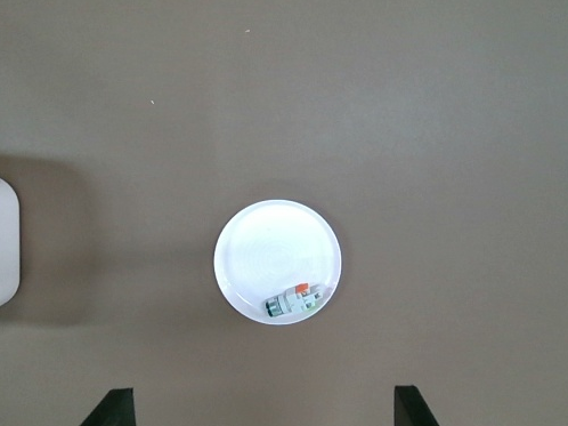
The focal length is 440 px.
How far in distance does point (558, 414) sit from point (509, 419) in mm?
76

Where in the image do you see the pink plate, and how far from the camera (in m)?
[257,244], 0.652 m

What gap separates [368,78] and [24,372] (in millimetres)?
692

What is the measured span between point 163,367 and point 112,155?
0.330 m

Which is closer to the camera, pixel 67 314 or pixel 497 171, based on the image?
pixel 497 171

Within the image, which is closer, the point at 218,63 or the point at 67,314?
the point at 218,63

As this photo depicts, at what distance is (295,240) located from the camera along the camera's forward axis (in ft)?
2.131

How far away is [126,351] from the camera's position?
2.224 ft

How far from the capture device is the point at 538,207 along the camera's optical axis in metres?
0.633

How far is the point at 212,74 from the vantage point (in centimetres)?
63.6

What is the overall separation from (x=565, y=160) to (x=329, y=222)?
35.1cm

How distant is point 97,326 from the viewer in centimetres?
67.6

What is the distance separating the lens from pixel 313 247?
64.9 cm

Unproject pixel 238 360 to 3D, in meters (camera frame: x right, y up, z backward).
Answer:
(-0.069, -0.227, -0.672)

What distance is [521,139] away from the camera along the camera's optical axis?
62.6 centimetres

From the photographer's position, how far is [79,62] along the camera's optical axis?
642mm

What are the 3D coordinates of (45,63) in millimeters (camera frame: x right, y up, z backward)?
(-341, 213, -645)

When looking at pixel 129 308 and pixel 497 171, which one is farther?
pixel 129 308
